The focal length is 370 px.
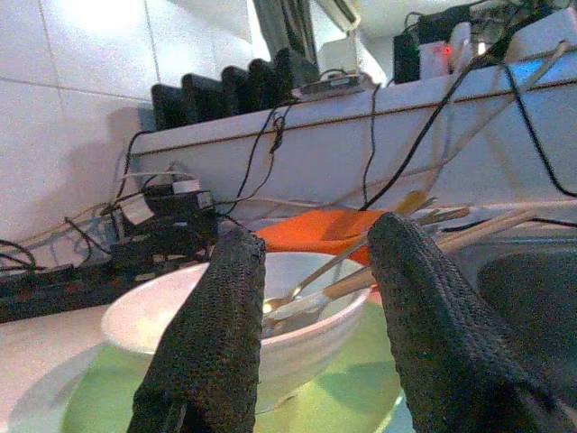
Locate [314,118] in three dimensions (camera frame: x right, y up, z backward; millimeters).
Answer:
(37, 159, -596)

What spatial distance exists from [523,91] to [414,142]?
14.7 cm

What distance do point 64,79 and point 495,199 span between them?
75.3cm

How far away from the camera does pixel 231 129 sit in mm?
666

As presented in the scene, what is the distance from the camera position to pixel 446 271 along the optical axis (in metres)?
0.07

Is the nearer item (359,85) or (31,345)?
(31,345)

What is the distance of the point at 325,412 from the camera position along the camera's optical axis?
0.19 m

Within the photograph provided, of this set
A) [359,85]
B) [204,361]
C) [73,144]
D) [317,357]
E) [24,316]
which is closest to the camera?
[204,361]

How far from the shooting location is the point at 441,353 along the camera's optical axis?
0.06 m

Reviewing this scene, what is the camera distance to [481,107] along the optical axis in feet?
1.63

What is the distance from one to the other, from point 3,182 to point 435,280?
69.1 centimetres

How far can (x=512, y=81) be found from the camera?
0.44 m

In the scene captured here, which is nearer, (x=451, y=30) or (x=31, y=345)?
(x=31, y=345)

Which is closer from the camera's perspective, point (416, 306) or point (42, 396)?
point (416, 306)

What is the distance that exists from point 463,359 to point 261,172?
2.033 ft

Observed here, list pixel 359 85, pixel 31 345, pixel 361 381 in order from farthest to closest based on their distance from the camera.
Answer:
pixel 359 85 > pixel 31 345 > pixel 361 381

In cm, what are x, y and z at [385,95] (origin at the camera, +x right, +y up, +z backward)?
(14.1, 18.1, -54.7)

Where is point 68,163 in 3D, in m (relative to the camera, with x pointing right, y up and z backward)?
(-0.404, 0.095, -0.660)

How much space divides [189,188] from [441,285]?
625 mm

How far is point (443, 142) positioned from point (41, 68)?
67.4 cm

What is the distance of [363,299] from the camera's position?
0.18 metres

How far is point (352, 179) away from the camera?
1.938 ft

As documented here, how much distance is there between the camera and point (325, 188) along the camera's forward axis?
2.013 feet
